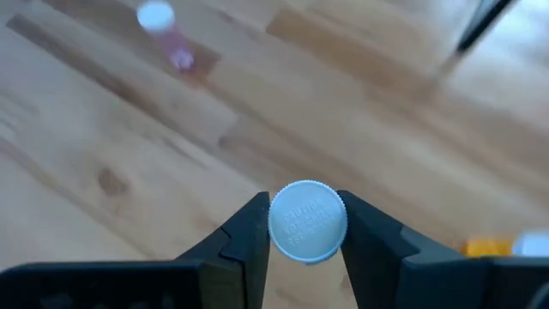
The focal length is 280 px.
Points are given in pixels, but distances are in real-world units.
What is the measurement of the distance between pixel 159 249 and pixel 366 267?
7.46 inches

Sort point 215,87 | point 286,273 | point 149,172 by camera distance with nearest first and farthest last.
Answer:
point 286,273 < point 149,172 < point 215,87

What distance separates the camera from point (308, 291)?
20.8 centimetres

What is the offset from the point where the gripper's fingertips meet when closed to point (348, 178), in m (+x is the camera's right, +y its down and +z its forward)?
(0.047, 0.001, 0.124)

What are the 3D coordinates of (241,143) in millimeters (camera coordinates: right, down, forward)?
(-34, -10, 243)

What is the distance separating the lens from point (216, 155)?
24.0 cm

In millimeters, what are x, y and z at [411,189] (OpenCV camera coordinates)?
(108, 28, 230)

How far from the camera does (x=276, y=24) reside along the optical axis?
280mm

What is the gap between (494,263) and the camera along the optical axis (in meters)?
0.037

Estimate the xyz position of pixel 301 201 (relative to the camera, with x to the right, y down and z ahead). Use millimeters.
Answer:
(7, 16, 95)

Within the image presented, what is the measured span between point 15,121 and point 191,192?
18.3cm

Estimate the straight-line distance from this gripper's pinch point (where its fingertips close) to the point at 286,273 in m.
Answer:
0.125

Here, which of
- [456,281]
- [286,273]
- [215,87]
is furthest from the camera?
[215,87]

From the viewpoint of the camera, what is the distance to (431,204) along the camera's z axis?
0.226m

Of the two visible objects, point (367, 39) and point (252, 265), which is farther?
point (367, 39)

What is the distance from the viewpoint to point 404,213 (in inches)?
8.84

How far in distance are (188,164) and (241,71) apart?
0.100 m

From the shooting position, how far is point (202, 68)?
10.49 inches

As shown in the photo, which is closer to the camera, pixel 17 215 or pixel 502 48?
pixel 17 215

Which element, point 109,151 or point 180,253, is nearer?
point 180,253

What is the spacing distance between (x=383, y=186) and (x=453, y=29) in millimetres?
181

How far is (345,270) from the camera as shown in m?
0.212

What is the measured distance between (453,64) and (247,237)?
0.282 meters

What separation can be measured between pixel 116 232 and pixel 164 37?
0.529 ft

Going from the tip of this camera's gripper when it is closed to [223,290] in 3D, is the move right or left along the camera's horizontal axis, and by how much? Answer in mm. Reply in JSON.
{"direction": "left", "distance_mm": 20}

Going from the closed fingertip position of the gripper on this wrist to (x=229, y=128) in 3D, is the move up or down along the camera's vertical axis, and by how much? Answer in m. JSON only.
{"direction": "up", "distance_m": 0.042}

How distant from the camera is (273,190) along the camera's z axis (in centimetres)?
23.0
